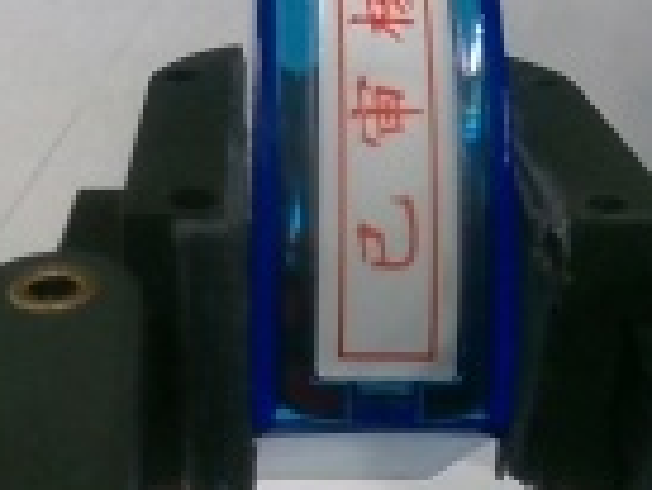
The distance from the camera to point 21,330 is 0.07 meters.
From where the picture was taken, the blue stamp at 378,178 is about 0.09 meters away.
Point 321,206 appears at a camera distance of 0.09 meters.
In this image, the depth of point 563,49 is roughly 0.39 meters.
